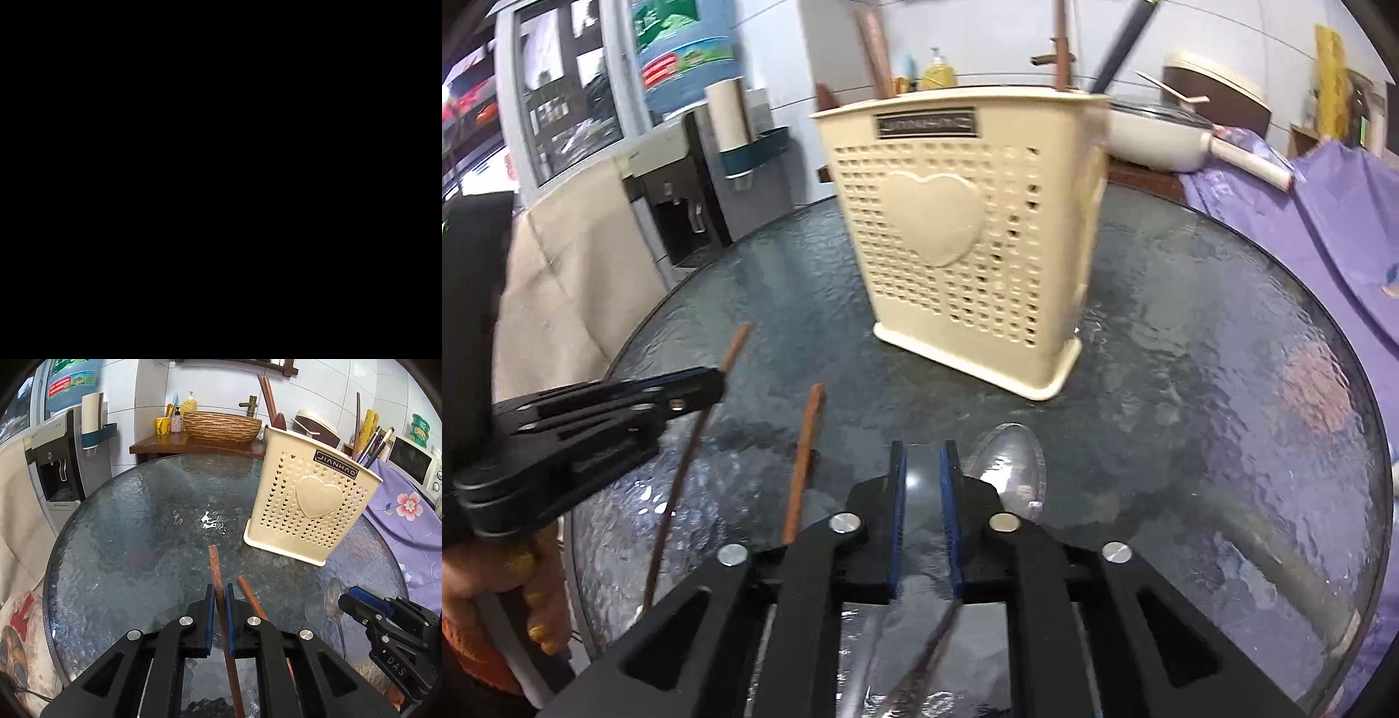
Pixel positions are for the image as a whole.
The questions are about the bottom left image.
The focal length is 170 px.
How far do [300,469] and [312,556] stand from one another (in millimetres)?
129

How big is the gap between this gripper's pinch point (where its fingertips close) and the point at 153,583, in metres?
0.088

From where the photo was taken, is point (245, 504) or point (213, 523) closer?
point (213, 523)

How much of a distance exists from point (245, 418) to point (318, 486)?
23.95 inches

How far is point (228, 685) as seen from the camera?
0.364ft

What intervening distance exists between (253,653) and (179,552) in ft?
0.543

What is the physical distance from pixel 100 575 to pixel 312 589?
271 millimetres

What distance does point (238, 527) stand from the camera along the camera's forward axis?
0.262 m

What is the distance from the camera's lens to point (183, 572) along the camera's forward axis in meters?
0.192

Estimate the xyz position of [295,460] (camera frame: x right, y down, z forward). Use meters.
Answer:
(0.073, -0.081, 0.138)

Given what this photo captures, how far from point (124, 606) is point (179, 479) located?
0.997 ft

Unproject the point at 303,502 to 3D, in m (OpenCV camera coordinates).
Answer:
(0.091, -0.046, 0.166)

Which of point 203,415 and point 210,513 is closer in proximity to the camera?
point 210,513

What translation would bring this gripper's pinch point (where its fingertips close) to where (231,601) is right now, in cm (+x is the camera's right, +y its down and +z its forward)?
(0.7, -0.1, -3.3)

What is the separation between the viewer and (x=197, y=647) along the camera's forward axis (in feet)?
0.215

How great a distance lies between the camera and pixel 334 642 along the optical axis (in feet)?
0.467

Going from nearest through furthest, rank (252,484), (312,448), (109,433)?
1. (312,448)
2. (252,484)
3. (109,433)

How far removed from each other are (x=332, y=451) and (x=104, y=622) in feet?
0.927

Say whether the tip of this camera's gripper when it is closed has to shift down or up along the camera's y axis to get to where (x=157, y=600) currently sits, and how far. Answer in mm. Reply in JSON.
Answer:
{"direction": "down", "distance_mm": 23}

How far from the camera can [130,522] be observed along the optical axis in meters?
0.239

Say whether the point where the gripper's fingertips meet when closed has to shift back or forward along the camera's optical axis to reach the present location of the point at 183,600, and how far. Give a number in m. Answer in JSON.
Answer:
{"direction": "forward", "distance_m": 0.036}

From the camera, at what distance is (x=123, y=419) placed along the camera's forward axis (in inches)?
20.64

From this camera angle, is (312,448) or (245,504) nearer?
(312,448)

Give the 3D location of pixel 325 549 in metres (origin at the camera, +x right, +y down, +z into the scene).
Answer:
(0.144, 0.007, 0.201)

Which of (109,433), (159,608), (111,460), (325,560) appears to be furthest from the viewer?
(111,460)

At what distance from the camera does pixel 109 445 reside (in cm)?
60.9

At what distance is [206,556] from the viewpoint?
21.3 centimetres
